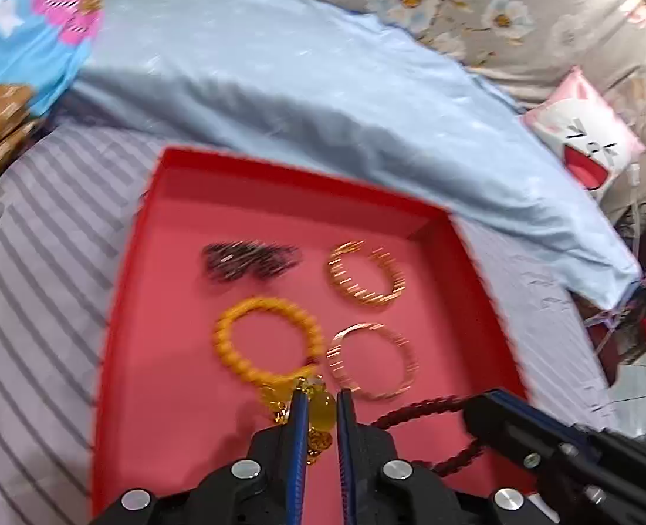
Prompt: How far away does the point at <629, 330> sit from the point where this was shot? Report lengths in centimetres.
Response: 120.4 centimetres

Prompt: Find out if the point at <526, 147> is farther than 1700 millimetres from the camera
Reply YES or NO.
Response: NO

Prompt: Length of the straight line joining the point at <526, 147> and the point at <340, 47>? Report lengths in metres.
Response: 0.501 metres

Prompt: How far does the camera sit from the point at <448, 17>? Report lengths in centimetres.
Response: 91.3 centimetres

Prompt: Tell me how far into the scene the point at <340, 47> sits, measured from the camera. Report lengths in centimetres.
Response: 62.8 centimetres

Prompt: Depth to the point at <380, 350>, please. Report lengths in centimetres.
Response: 23.5 centimetres

